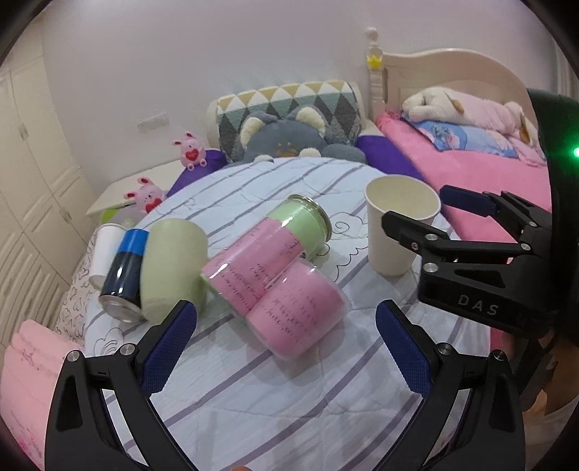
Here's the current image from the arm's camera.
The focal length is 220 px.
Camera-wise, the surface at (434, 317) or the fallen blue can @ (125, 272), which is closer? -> surface at (434, 317)
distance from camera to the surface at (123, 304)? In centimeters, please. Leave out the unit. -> 18.6
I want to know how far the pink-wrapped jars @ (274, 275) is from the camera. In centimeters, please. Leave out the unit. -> 18.8
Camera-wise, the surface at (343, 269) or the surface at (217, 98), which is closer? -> surface at (343, 269)
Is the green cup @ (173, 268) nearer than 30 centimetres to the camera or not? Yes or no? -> yes
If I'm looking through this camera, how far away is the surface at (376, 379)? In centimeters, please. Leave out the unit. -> 14.5
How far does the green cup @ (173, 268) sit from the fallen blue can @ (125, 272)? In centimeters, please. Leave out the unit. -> 7.7
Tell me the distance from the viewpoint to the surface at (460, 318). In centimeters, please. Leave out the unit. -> 15.9
